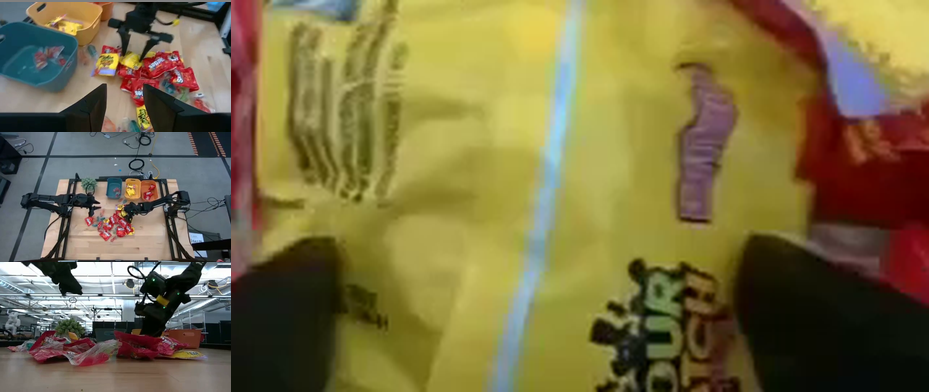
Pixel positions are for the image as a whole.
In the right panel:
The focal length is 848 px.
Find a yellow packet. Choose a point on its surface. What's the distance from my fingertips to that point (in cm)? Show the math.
Where the fingertips would meet: pixel (548, 261), depth ≈ 10.9 cm
Yellow packet: pixel (527, 233), depth ≈ 9.1 cm
Ahead = object depth - fingertip depth = 9.1 - 10.9 = -1.8 cm
Right of the fingertips ≈ -0.4 cm
Down from the fingertips ≈ -0.6 cm
Straight-line distance = sqrt(ahead^2 + right^2 + down^2) = sqrt((-1.8)^2 + (-0.4)^2 + (-0.6)^2) = 1.9 cm
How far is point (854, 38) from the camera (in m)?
0.092
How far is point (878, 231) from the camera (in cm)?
10.6
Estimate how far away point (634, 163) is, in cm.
9.3
